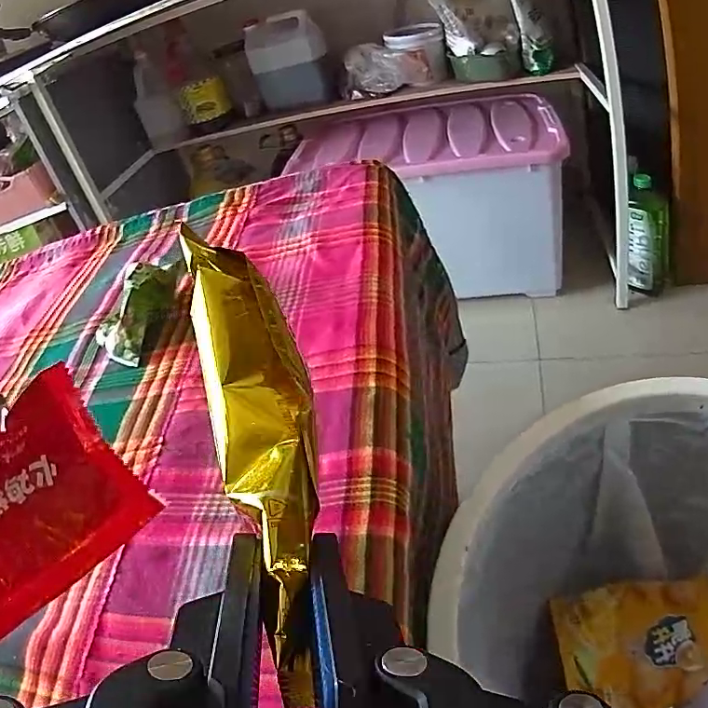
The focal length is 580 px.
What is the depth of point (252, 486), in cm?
11.7
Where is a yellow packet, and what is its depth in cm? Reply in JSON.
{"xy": [651, 644], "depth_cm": 26.3}
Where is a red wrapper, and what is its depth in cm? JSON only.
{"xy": [14, 513], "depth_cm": 17.8}
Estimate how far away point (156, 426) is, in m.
0.289
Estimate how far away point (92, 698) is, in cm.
7.0
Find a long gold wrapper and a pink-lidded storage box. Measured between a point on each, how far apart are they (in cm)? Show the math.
Long gold wrapper: pixel (258, 387), depth ≈ 12.9 cm
Pink-lidded storage box: pixel (475, 164), depth ≈ 84.8 cm
Difference in the image plane ≈ 52.1 cm
Depth difference = 84.8 − 12.9 = 71.9 cm
Straight-line distance = √(difference in the image plane² + depth difference²) = √(52.1² + 71.9²) = 88.8 cm
